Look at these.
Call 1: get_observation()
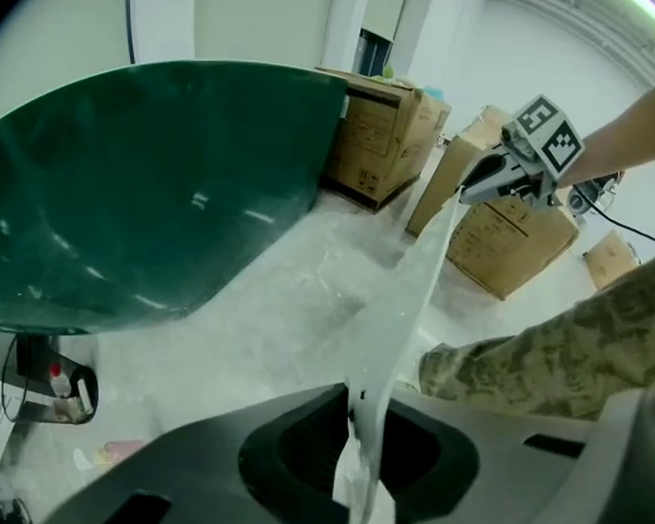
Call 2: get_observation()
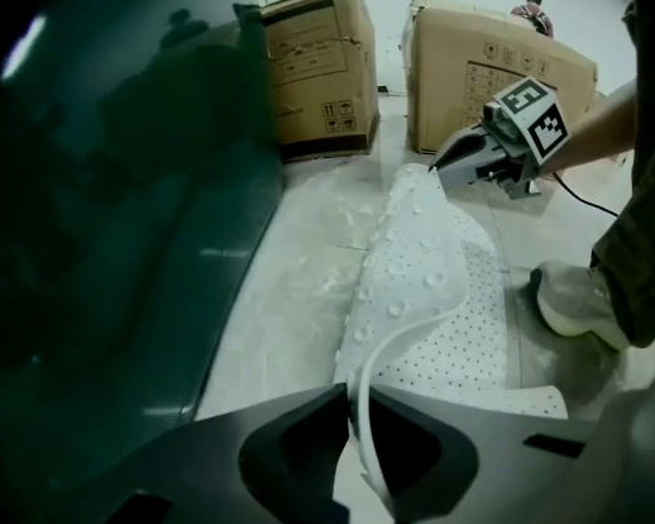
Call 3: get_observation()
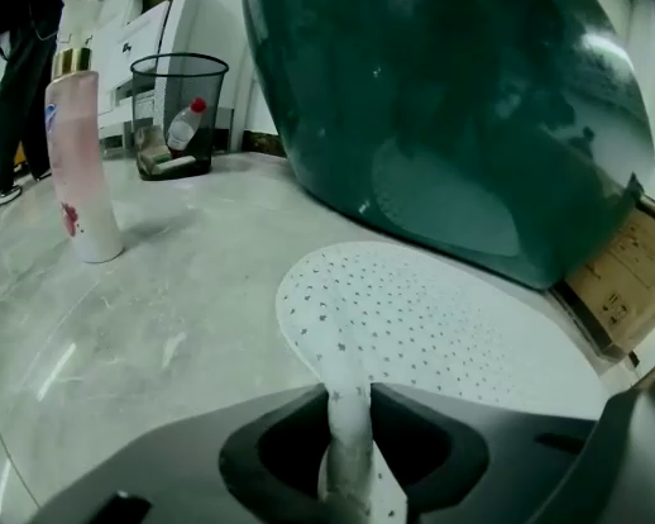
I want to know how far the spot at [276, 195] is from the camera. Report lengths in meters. 0.379
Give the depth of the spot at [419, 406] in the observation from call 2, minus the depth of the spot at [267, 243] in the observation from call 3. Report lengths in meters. -0.174
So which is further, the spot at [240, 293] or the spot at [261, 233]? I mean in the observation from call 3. spot at [261, 233]
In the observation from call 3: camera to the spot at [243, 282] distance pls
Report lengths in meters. 0.178
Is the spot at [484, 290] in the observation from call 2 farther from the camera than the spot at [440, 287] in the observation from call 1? no
